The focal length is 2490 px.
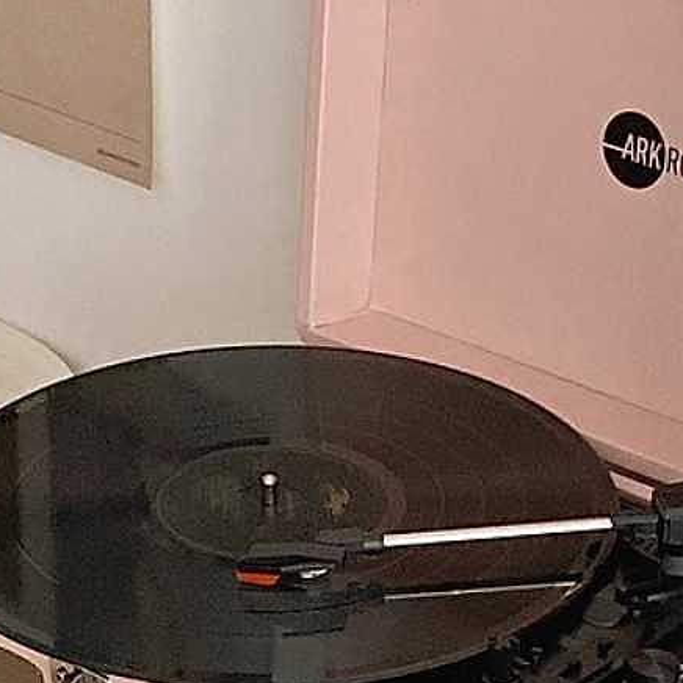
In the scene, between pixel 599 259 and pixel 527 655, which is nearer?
pixel 527 655

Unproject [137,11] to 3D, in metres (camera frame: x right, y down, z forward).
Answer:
(-0.14, -0.22, 1.69)

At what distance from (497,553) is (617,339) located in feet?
0.83

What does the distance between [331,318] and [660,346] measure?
0.22m

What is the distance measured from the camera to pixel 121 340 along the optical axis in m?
1.81

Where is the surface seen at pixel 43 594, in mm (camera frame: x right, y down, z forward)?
(-147, 124, 1227)

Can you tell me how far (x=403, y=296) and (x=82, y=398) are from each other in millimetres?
247

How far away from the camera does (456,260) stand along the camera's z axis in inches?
59.9

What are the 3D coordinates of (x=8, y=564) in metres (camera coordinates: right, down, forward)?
(-0.17, 0.11, 1.26)

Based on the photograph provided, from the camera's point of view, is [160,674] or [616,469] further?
[616,469]

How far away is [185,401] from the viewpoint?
140cm

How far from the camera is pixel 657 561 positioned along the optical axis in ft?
4.20

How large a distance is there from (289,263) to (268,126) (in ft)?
0.31

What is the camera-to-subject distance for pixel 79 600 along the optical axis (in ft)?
4.00

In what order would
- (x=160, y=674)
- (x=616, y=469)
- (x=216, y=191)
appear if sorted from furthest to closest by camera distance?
(x=216, y=191) → (x=616, y=469) → (x=160, y=674)

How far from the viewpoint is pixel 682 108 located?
138 centimetres

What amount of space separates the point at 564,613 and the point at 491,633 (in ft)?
0.24

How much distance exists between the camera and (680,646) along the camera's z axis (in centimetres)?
124

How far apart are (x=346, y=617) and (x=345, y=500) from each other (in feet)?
0.37

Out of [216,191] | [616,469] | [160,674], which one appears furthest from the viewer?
[216,191]

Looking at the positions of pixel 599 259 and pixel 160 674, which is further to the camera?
pixel 599 259

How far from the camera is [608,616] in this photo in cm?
124

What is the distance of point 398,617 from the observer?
1.20 meters
